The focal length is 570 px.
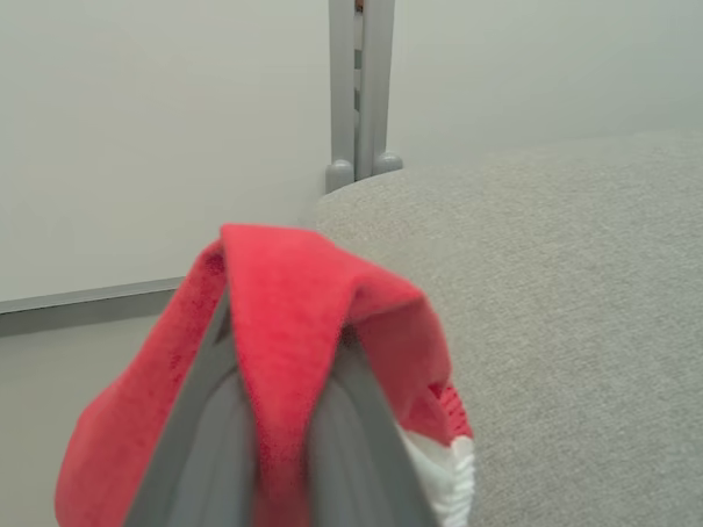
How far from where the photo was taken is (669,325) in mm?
328

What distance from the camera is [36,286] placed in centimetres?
75.9

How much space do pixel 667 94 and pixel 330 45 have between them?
502 millimetres

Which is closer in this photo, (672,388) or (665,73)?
(672,388)

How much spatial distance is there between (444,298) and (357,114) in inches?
17.87

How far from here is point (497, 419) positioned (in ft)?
0.970

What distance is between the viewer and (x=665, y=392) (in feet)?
0.967

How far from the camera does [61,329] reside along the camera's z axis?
32.63 inches

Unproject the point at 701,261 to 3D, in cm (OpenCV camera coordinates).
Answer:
(20.4, -0.2, 36.9)

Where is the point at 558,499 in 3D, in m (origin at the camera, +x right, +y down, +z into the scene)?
(0.085, 0.098, 0.263)

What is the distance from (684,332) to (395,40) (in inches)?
20.13

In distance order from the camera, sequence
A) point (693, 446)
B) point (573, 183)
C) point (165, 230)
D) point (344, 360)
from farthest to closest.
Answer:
point (165, 230) → point (573, 183) → point (693, 446) → point (344, 360)

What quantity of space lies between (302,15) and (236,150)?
0.189 metres

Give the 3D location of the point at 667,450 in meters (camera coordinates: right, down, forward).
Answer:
(0.133, 0.079, 0.271)

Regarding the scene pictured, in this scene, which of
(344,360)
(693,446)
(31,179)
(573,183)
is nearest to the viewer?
(344,360)

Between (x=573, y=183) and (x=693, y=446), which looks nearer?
(x=693, y=446)

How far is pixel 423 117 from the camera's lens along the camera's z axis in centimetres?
78.2

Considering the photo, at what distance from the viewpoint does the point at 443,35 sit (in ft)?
2.370

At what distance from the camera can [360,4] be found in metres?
0.689

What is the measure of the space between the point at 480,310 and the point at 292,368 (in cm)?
28.8

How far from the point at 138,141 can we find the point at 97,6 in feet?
0.555

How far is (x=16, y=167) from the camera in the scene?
0.658m

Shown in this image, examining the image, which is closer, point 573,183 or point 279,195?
point 573,183
